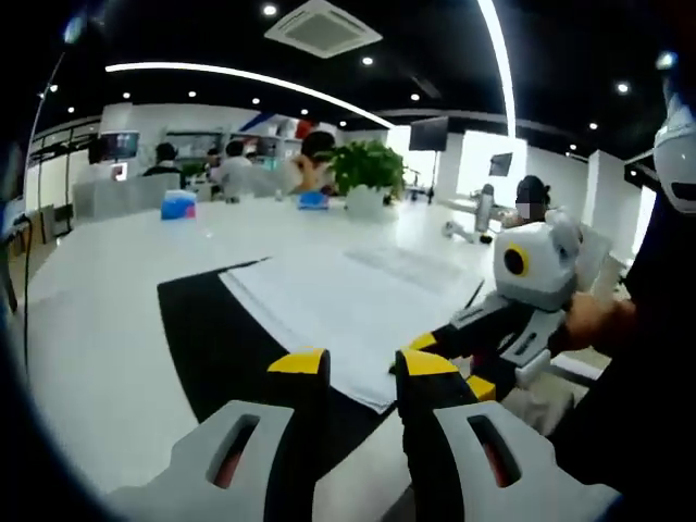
For a 13 centimetres opening, is the potted plant @ (368, 169) narrow enough?
Answer:
Nope
What depth would a depth sensor at the camera report for the potted plant @ (368, 169)? Reply in plain English.
Answer:
77.9 centimetres from the camera.
